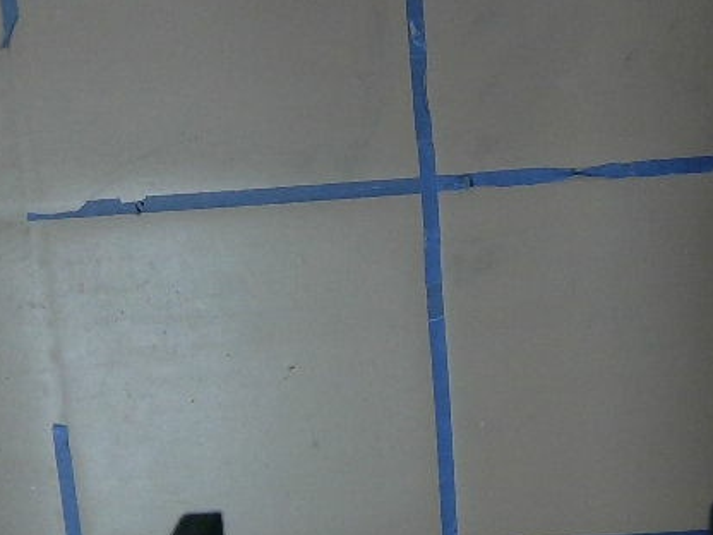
Along the camera's viewing axis, the spot at (x=552, y=237) is 19.1 in out.
From the viewpoint of this photo, the spot at (x=252, y=107) is 19.2 in away.
The spot at (x=69, y=138) appears at a camera distance of 19.6 in.
Relative to the camera, the spot at (x=151, y=443) sits at a depth of 20.8 in.
